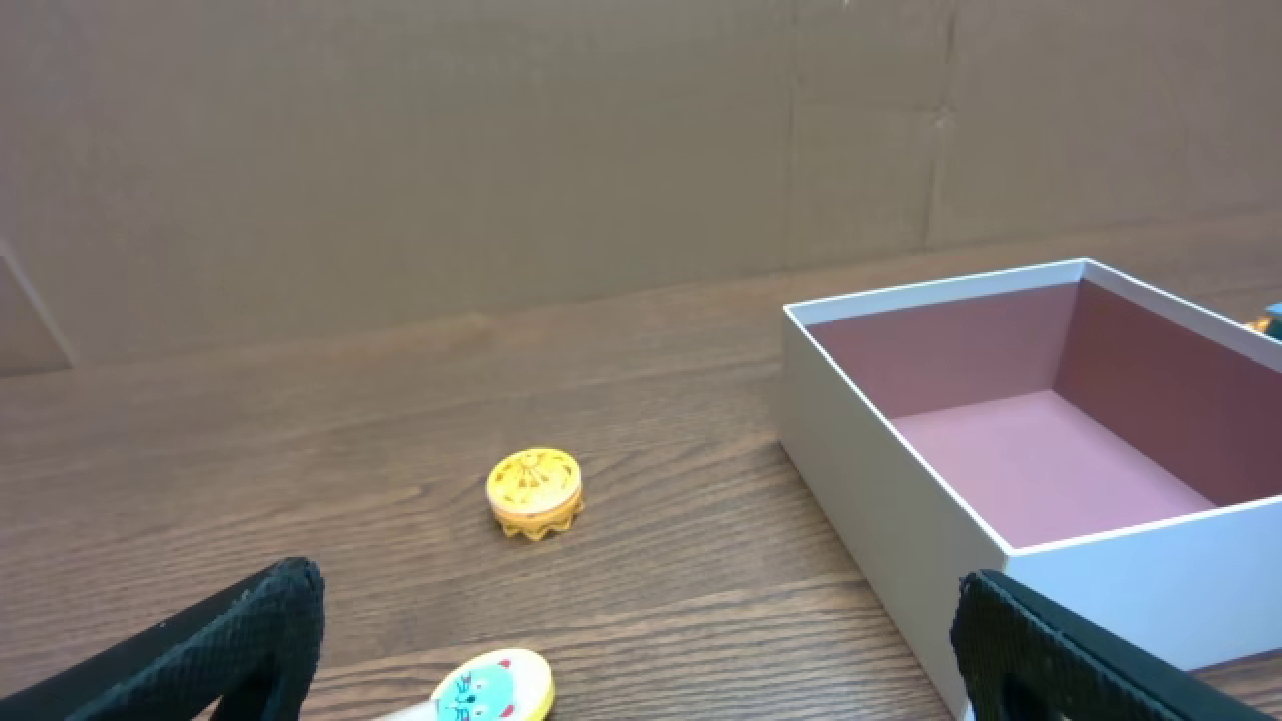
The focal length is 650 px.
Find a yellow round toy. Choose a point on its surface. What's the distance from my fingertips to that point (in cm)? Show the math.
Where the fingertips would meet: pixel (636, 593), depth ≈ 9.5 cm
Yellow round toy: pixel (535, 481), depth ≈ 34.8 cm
Ahead = object depth - fingertip depth = 34.8 - 9.5 = 25.3 cm
Right of the fingertips ≈ -5.6 cm
Down from the fingertips ≈ 3.0 cm
Straight-line distance = √(ahead² + right² + down²) = √(25.3² + (-5.6)² + 3.0²) = 26.1 cm
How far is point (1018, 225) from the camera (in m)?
0.652
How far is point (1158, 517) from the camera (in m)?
0.322
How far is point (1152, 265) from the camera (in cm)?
57.5
